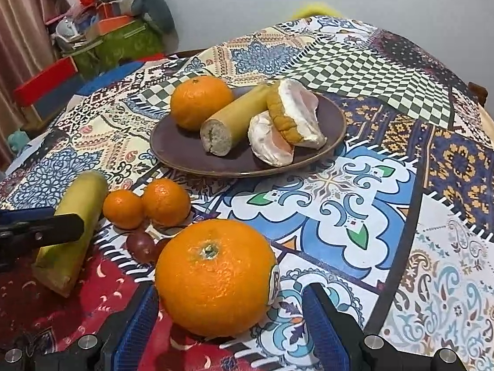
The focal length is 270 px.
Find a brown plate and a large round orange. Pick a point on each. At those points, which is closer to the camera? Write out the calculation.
Brown plate: pixel (176, 148), depth ≈ 25.1 cm
Large round orange: pixel (218, 276), depth ≈ 11.5 cm
Comparison: 11.5 < 25.1
Closer to the camera: large round orange
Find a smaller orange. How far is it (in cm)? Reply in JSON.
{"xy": [123, 207], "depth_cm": 18.6}
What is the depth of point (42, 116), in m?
0.851
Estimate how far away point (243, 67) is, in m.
0.397
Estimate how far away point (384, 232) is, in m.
0.155
